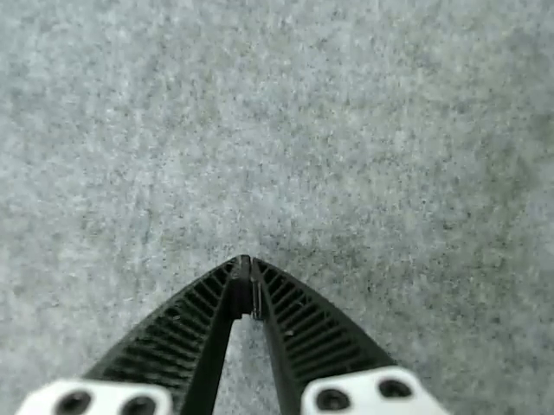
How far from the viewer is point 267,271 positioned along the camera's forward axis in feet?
0.368

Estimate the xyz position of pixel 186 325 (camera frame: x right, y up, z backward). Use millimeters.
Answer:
(-19, -29, -95)

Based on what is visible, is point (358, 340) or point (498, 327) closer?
point (358, 340)

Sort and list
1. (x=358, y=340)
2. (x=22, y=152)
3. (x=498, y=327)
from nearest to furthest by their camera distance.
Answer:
1. (x=358, y=340)
2. (x=498, y=327)
3. (x=22, y=152)

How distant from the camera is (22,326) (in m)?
0.140

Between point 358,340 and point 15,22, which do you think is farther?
point 15,22

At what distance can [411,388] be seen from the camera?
0.073 metres

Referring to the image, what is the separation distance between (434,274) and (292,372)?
0.216 feet

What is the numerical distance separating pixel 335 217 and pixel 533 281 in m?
0.062

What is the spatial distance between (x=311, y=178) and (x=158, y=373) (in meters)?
0.075

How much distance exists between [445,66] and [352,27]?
0.106 ft

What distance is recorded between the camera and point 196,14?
13.9 centimetres

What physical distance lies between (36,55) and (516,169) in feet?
0.559

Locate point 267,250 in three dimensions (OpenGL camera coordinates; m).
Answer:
(0.000, -0.016, -0.130)

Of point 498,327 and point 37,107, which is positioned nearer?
point 498,327

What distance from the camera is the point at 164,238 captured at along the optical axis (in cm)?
13.5

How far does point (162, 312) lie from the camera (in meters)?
0.097

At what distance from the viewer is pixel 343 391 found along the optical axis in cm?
7.2

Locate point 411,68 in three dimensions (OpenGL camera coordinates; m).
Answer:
(0.047, 0.043, -0.128)

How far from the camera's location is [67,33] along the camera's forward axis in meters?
0.146

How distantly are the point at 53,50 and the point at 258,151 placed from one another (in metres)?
0.087

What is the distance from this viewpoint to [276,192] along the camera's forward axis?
0.131m

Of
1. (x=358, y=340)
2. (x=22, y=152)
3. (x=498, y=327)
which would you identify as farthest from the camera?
(x=22, y=152)
